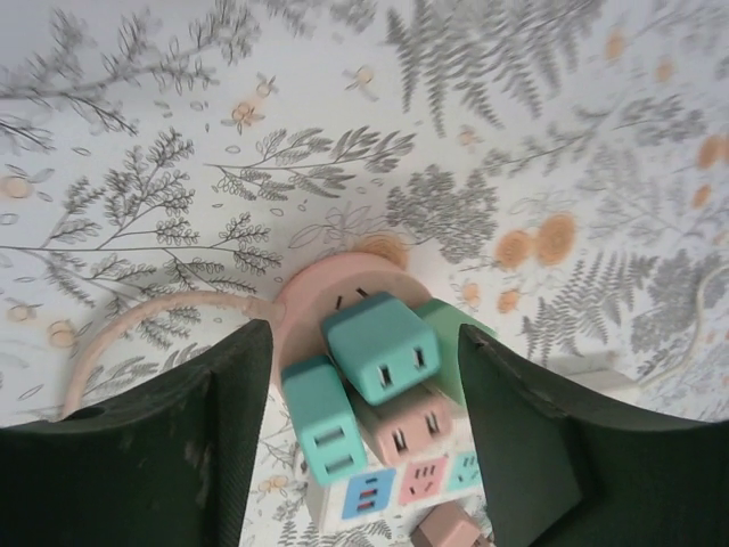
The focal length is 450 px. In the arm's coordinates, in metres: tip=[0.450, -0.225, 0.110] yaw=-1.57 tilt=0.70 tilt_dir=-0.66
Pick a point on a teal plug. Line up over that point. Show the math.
Teal plug: pixel (320, 409)
Where the gripper would land: (277, 254)
Offset right in the picture ≈ -0.006 m (as if seen from straight overhead; perspective puts the point's pixel right of the landing spot)
Offset up in the picture ≈ -0.050 m
Picture right, in the arm's axes = (cos(yaw), sin(yaw)) = (cos(-1.57), sin(-1.57)) = (0.001, -1.000)
Picture up, in the arm's axes = (-sin(yaw), cos(yaw)) = (1.000, 0.001)
Move = offset right × picture right + offset up × picture up = -0.006 × (0.001, -1.000) + (-0.050) × (1.000, 0.001) = (-0.050, 0.006) m
Goal = tip + move = (0.450, -0.225) + (-0.050, 0.006) = (0.400, -0.219) m
Length of the move = √((-0.050)² + 0.006²) = 0.050 m
Lined up before moving (within 0.02 m)? 0.050 ≥ 0.02, so no
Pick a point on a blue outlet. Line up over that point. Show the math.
Blue outlet: pixel (368, 490)
Where the gripper would land: (277, 254)
Offset right in the picture ≈ 0.041 m
Offset up in the picture ≈ -0.157 m
Picture right, in the arm's axes = (cos(yaw), sin(yaw)) = (cos(-1.57), sin(-1.57)) = (0.001, -1.000)
Picture up, in the arm's axes = (-sin(yaw), cos(yaw)) = (1.000, 0.001)
Move = offset right × picture right + offset up × picture up = 0.041 × (0.001, -1.000) + (-0.157) × (1.000, 0.001) = (-0.157, -0.041) m
Goal = tip + move = (0.450, -0.225) + (-0.157, -0.041) = (0.293, -0.266) m
Length of the move = √((-0.157)² + (-0.041)²) = 0.162 m
Lined up before moving (within 0.02 m)? 0.162 ≥ 0.02, so no
